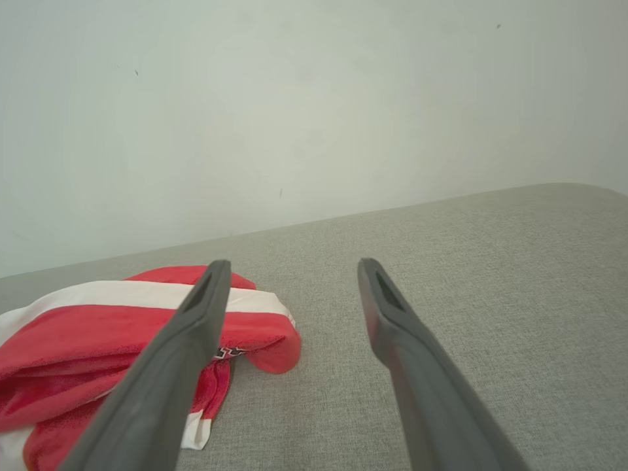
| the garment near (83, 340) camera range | 6.7 inches |
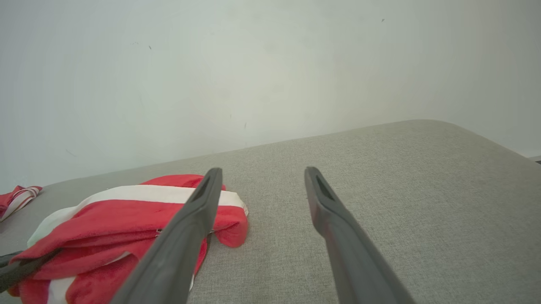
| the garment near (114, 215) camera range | 6.8 inches |
